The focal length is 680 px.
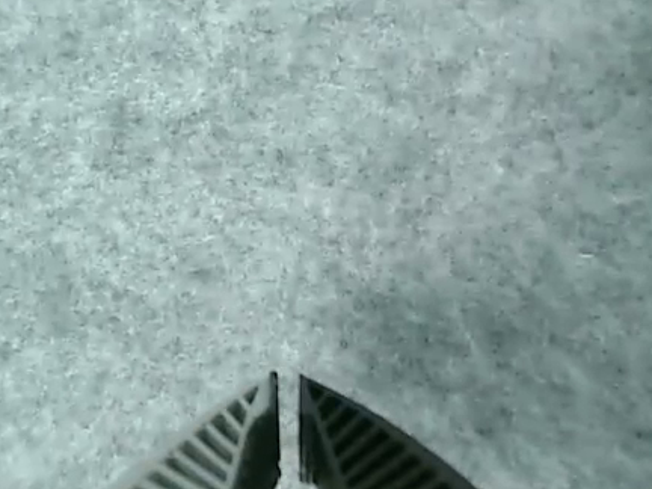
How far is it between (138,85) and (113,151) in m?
0.02

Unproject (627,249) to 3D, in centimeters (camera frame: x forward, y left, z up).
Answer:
(15.2, -6.8, -0.1)

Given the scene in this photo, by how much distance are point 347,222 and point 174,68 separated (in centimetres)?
5.9

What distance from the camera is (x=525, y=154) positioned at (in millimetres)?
159

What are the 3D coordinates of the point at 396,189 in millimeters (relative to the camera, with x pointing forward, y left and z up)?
(162, -17, 13)

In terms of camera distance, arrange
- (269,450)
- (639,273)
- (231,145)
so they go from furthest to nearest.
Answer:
(231,145), (639,273), (269,450)

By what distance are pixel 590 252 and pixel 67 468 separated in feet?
0.44

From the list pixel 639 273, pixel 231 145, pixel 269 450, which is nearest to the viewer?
pixel 269 450

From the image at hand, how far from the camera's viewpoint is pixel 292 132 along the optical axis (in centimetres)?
16.9

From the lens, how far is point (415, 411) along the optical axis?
15.5 cm

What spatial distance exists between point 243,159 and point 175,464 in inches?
3.66

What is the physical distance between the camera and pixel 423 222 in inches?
6.31

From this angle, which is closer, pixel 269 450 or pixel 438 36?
pixel 269 450

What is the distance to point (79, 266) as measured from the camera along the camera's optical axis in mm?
173

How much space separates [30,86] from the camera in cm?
18.2

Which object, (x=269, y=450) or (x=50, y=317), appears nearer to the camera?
(x=269, y=450)

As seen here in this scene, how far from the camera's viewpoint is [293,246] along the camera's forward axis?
6.50 inches

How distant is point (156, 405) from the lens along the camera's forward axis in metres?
0.17

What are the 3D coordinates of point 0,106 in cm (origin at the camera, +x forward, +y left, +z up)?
(18.3, 8.3, 3.5)

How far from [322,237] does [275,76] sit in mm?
42

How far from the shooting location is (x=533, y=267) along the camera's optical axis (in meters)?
0.15

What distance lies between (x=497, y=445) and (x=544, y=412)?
1.3 centimetres
